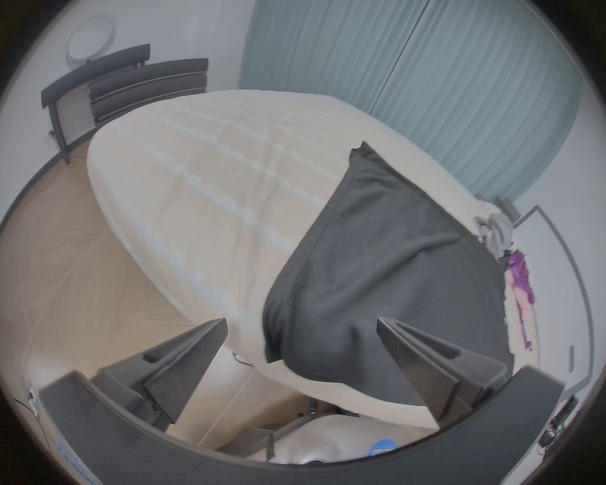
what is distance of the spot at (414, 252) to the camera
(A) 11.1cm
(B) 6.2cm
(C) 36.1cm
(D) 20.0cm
(D)
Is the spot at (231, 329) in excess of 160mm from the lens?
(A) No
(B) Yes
(A)
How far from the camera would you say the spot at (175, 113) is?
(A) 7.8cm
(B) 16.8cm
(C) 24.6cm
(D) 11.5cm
(C)
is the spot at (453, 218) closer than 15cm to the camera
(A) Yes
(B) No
(B)
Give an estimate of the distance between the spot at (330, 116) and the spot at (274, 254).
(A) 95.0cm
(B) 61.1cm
(B)
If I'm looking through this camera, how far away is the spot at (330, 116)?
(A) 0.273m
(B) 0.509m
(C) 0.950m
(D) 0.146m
(B)
